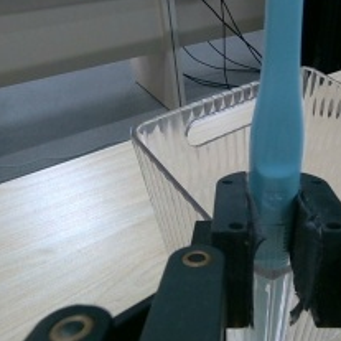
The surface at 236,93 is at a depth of 17.8 cm.
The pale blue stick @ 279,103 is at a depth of 7.8 cm.
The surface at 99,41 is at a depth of 148.0 cm.
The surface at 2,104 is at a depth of 210.3 cm.
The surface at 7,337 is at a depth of 22.4 cm.
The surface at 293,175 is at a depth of 8.4 cm.
